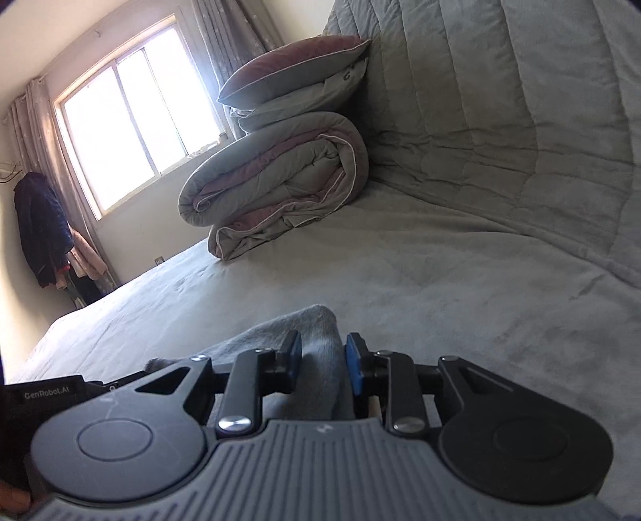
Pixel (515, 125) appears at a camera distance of 0.266 m.
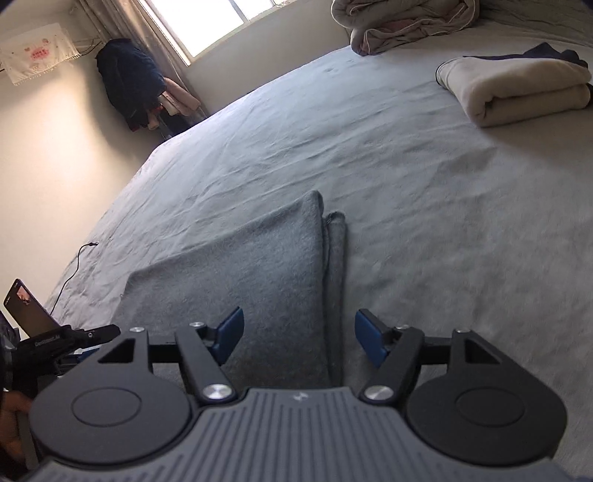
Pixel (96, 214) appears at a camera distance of 1.620 m.
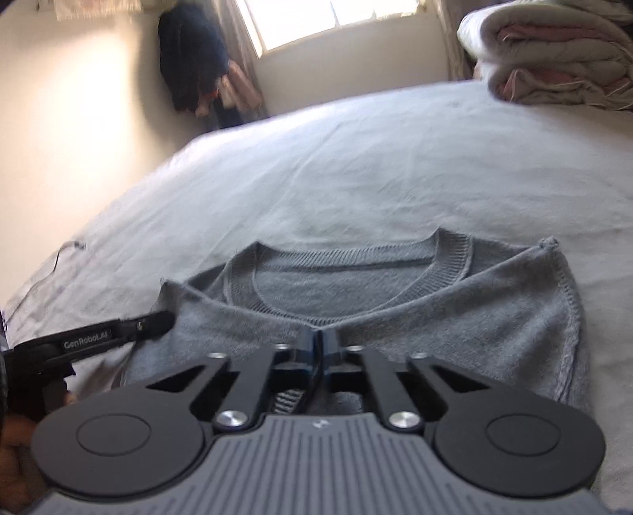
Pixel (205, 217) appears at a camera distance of 0.418 m.
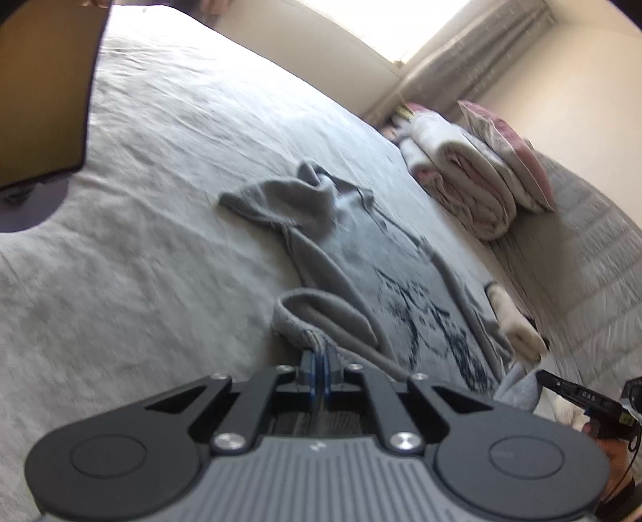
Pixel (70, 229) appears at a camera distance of 0.135 m.
